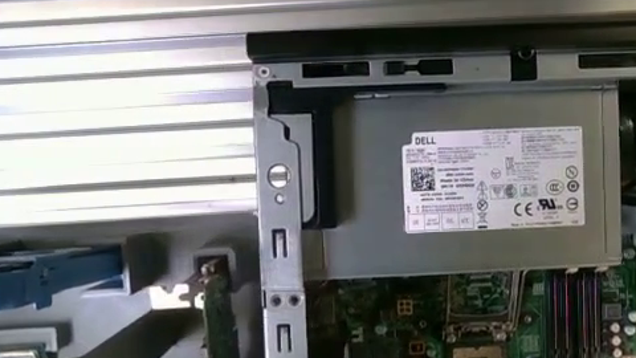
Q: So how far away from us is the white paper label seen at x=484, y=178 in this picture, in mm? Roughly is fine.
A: 223 millimetres.
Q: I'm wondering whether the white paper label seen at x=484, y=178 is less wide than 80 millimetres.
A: Yep.
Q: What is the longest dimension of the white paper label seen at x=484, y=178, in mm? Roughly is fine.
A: 77 millimetres.
